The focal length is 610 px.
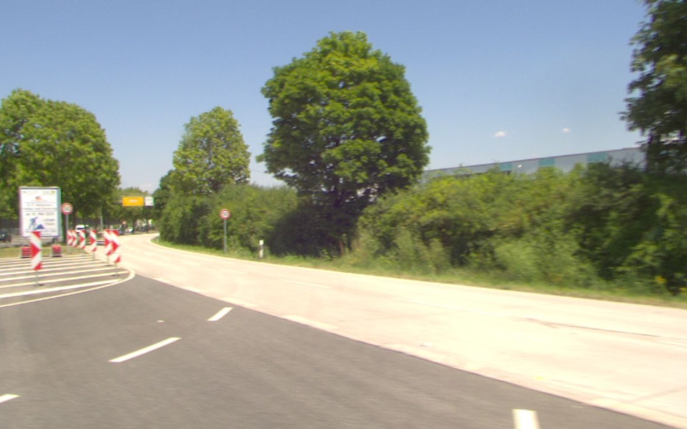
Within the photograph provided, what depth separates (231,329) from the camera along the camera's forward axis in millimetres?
9137

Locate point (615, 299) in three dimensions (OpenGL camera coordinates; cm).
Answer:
(594, -181, -1345)

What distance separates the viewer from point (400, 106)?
3007 centimetres

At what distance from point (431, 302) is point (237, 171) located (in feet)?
145

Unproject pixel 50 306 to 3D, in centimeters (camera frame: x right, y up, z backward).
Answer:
(-581, -175, -1178)

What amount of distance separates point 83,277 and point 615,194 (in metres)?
15.8

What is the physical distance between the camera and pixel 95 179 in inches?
2102

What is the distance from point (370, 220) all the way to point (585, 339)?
70.1 ft

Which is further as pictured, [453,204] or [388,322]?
[453,204]

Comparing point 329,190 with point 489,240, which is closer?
point 489,240

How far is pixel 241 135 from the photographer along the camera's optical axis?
185 feet

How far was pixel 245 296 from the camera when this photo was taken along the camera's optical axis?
13.4m

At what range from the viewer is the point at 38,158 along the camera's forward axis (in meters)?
49.6

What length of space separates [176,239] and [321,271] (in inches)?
1648

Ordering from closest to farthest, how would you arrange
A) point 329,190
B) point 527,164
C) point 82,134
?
point 329,190 < point 82,134 < point 527,164

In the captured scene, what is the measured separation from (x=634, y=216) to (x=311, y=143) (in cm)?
1809

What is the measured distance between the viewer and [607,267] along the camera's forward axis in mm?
17151

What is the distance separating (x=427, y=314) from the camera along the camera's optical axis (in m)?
11.0

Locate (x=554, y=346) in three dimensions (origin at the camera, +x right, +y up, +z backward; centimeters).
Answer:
(276, -167, -802)

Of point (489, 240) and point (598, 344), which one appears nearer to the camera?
point (598, 344)

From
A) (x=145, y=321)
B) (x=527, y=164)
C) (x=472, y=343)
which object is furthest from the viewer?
(x=527, y=164)

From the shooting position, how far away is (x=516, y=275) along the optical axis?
1888 cm

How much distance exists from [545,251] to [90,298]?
496 inches
